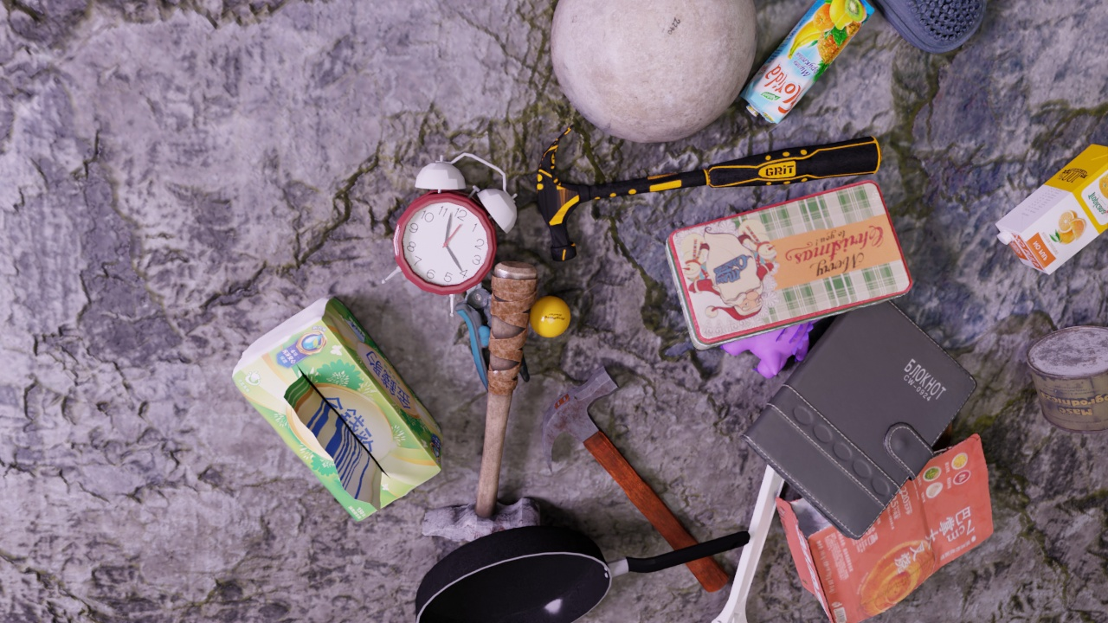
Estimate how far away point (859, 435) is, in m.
0.775
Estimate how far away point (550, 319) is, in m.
0.743
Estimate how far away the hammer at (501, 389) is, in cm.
77.7
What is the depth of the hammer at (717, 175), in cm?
73.5
